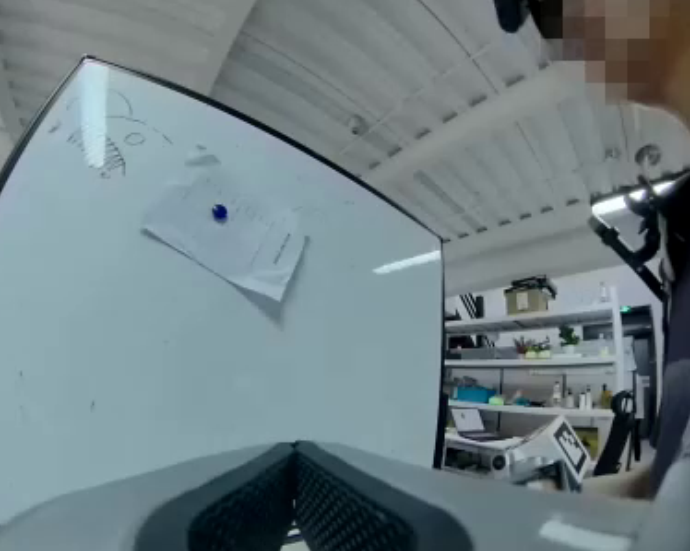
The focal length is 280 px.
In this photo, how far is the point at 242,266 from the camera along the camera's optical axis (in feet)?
1.711

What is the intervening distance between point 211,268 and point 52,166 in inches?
14.02

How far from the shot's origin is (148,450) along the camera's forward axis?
1.021 feet

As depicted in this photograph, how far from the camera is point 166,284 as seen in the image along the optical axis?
0.415m

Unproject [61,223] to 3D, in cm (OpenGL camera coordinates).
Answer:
(-45.2, 10.4, -31.6)

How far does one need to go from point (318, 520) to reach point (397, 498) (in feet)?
0.124

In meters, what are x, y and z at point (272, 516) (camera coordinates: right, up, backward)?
(-0.023, -0.084, -0.073)

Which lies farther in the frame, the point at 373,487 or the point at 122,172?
the point at 122,172

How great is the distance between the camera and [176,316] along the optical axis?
1.347ft

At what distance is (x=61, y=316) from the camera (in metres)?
0.284

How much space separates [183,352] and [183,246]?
7.72 inches

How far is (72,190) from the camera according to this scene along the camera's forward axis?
34.0cm

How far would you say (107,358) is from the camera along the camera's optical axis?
1.038ft

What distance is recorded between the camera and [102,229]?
1.192 ft

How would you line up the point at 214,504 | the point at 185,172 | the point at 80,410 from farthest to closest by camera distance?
the point at 185,172 > the point at 80,410 > the point at 214,504

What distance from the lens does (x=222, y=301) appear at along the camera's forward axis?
0.475m

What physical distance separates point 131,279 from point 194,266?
114 millimetres

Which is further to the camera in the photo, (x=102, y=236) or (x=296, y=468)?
(x=102, y=236)

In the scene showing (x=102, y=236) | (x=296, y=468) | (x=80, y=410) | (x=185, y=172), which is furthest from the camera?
(x=185, y=172)

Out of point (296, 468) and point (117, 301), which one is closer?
point (296, 468)

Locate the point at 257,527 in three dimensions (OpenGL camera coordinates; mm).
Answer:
(-25, -81, -65)

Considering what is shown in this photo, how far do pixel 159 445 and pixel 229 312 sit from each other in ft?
0.862

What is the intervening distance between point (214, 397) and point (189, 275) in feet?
0.734
